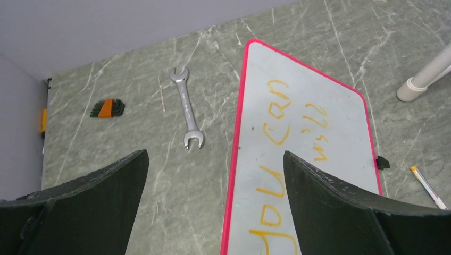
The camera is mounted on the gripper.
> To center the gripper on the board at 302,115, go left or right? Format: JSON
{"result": "right"}
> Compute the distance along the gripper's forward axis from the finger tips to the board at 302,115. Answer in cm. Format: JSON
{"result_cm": 16.3}
